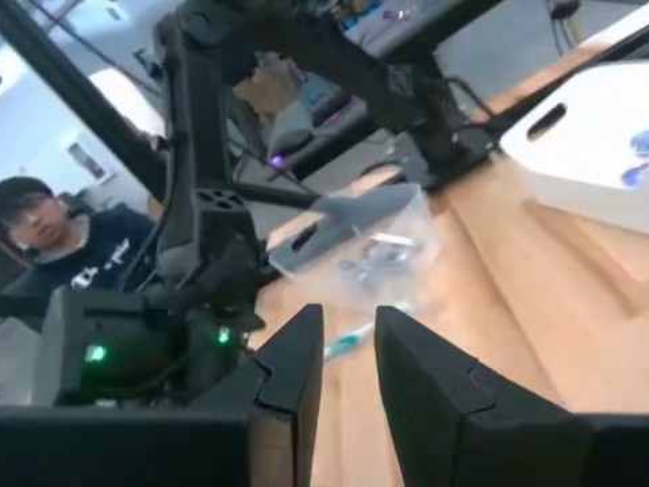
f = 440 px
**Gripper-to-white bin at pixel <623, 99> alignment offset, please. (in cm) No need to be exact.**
Just 28 cm right and 4 cm up.

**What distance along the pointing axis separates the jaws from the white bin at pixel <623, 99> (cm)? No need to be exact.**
Something like 34 cm.

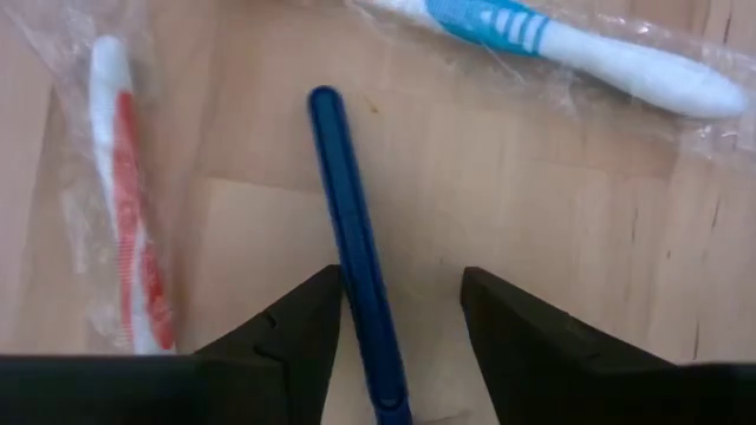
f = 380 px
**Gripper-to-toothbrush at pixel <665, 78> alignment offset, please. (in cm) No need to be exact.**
Just 7 cm right and 5 cm up.

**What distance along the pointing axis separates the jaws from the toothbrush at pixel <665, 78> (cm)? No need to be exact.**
Something like 1 cm.

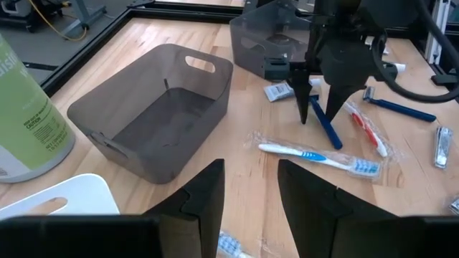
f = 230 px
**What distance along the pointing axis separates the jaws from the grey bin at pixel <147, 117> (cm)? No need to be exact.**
Something like 26 cm.

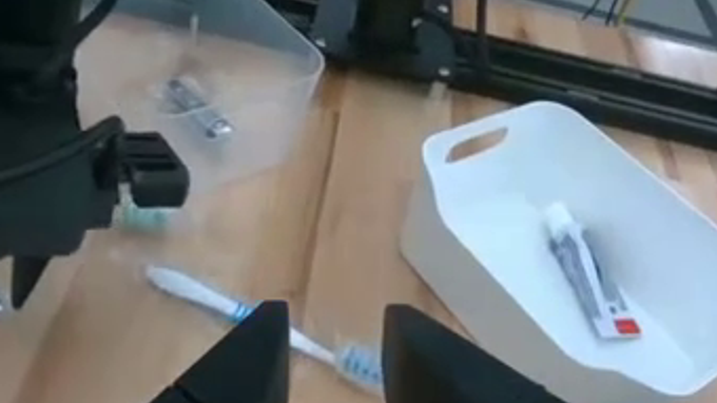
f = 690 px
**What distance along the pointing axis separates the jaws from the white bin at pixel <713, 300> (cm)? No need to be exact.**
Something like 27 cm.

